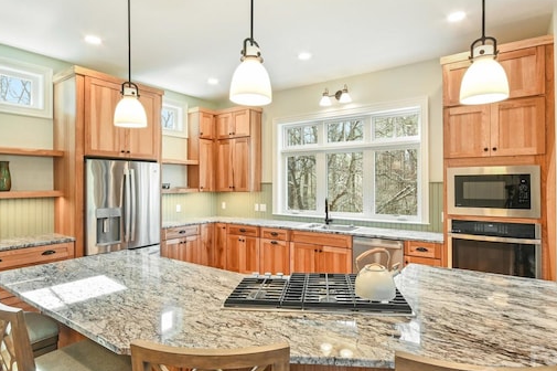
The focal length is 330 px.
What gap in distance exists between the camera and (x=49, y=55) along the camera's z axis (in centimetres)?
371

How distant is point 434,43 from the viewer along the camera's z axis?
3.25m

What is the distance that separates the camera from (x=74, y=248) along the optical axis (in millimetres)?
3494

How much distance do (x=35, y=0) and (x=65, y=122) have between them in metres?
1.38

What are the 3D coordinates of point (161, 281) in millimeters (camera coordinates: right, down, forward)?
(-670, 548, 1932)

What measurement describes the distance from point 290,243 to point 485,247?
7.15 feet

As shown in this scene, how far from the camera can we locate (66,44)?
3.41 metres

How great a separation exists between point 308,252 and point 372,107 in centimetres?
202

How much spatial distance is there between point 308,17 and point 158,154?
2547 mm

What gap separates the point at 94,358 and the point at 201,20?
262 centimetres

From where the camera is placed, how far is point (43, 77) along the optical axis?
376cm

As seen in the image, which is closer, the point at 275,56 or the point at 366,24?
the point at 366,24

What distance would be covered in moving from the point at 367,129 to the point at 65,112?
3588 mm

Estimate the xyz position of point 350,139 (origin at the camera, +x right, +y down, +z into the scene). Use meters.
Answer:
(1.00, -0.64, 4.49)

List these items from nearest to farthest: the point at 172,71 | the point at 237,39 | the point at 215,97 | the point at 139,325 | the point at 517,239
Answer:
the point at 139,325, the point at 517,239, the point at 237,39, the point at 172,71, the point at 215,97

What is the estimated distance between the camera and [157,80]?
4606 millimetres

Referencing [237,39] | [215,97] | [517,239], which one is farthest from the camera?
[215,97]

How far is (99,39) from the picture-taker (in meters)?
3.27

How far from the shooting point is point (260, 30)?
10.0 feet

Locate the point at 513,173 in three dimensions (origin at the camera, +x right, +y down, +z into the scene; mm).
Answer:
(2049, -102, 2768)

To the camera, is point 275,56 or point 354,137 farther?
point 354,137

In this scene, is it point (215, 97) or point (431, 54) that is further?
point (215, 97)

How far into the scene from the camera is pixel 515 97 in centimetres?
275
